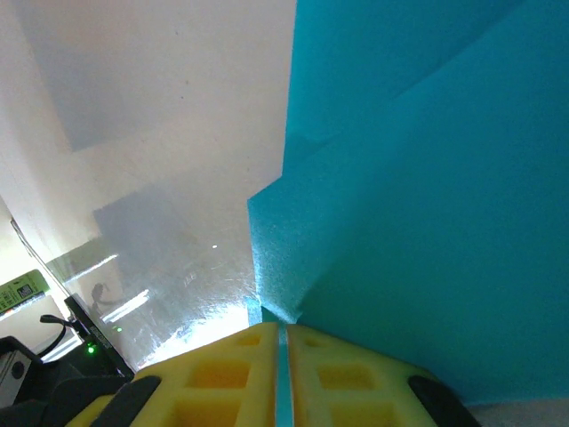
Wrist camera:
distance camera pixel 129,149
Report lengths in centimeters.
11.3 centimeters.
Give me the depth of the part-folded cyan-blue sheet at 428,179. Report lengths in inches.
2.0 inches.
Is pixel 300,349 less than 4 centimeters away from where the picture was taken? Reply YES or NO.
NO.
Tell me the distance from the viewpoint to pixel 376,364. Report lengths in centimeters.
6.9 centimeters.
